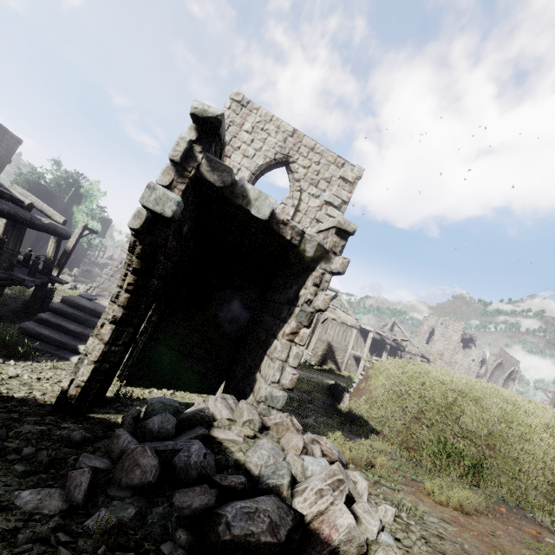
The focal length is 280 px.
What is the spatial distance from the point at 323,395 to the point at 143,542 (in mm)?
14622

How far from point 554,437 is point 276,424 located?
9.43 metres

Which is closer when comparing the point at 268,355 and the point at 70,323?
the point at 268,355

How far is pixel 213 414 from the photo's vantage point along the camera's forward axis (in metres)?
4.44

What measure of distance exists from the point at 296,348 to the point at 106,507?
3.86 m

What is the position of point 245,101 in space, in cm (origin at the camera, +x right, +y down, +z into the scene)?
(-120, -668, 1056)

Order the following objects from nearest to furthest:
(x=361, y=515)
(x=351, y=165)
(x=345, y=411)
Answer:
(x=361, y=515) → (x=351, y=165) → (x=345, y=411)

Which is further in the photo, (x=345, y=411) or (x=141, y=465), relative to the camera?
(x=345, y=411)

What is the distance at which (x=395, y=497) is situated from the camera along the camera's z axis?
425 centimetres

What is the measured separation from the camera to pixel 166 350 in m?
9.55

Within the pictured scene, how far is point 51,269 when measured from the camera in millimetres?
12742

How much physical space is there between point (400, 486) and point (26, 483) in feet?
18.3

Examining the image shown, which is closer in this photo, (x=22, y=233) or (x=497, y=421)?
(x=497, y=421)

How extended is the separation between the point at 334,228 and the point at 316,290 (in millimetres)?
1431

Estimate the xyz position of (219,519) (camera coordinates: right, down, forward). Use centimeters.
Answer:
(-50, 210, 242)

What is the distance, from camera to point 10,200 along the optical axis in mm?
9648

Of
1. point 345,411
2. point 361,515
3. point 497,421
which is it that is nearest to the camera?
point 361,515

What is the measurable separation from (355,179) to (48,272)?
14.3m

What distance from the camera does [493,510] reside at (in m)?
5.23

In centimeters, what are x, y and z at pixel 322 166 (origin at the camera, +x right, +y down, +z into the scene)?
(180, -450, 1120)

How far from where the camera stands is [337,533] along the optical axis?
8.54 ft

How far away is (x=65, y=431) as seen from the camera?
3.92 m

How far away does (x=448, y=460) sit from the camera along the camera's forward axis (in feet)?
23.5
